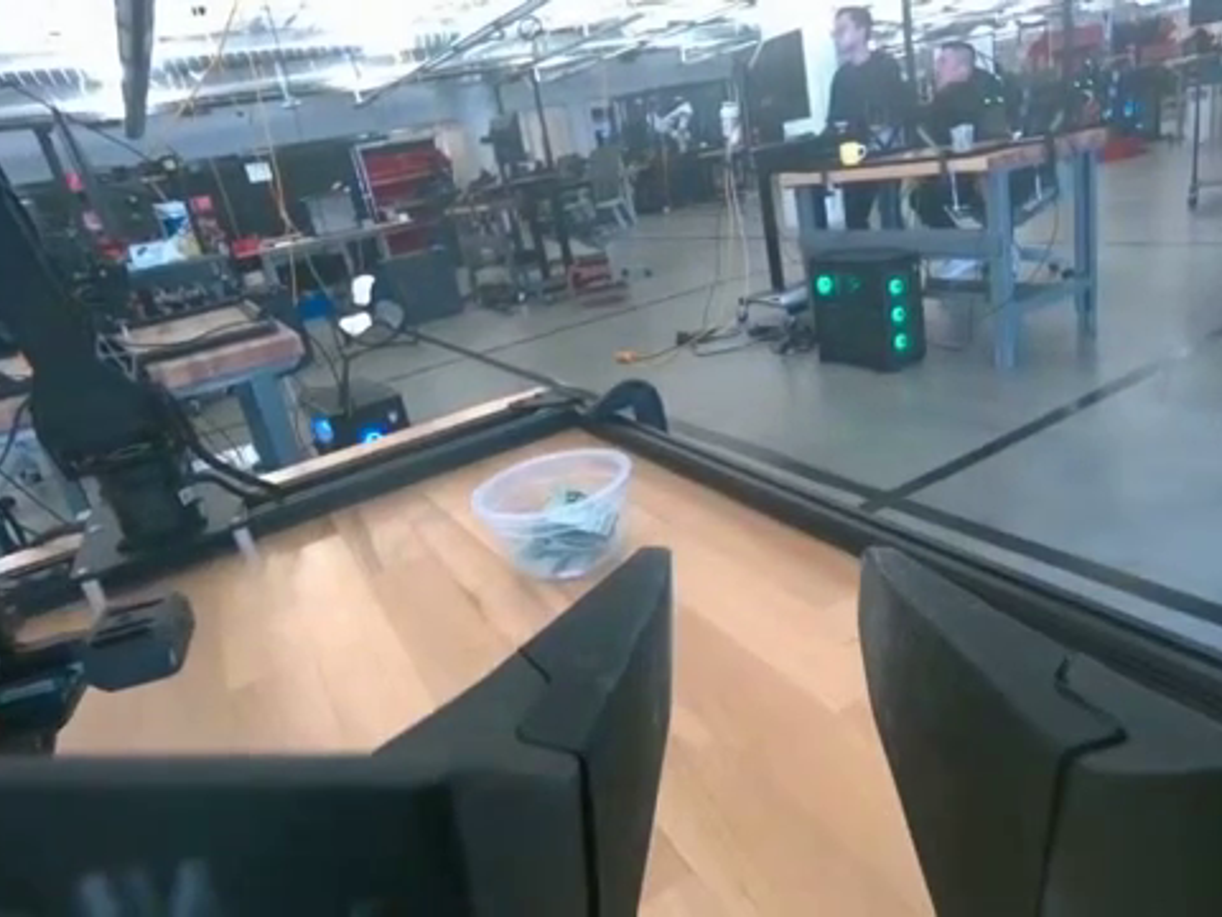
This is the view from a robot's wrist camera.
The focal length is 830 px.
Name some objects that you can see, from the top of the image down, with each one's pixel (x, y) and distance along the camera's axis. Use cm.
1. black monitor: [775, 80], 349.4 cm
2. black monitor: [505, 136], 473.5 cm
3. wooden workbench: [986, 156], 299.3 cm
4. office chair: [607, 174], 481.9 cm
5. black computer tower: [866, 306], 340.0 cm
6. black computer tower: [357, 411], 267.0 cm
7. clear plastic bowl: [556, 515], 50.1 cm
8. wooden workbench: [355, 625], 51.5 cm

